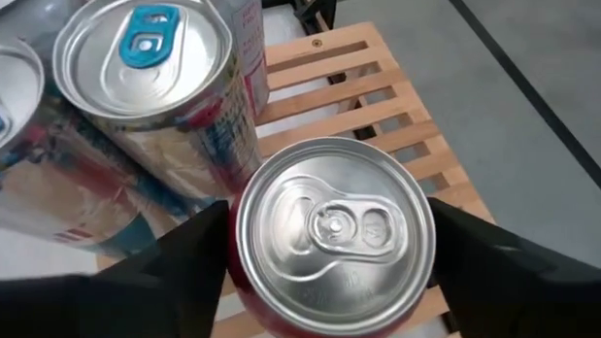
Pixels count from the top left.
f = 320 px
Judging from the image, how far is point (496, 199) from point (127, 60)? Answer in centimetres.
approx. 136.7 cm

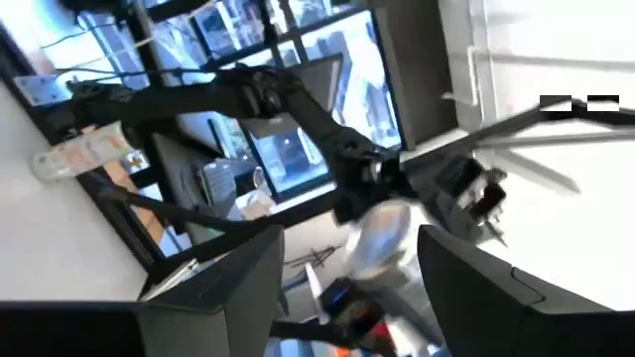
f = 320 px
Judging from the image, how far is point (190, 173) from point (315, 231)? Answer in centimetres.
approx. 289.8 cm

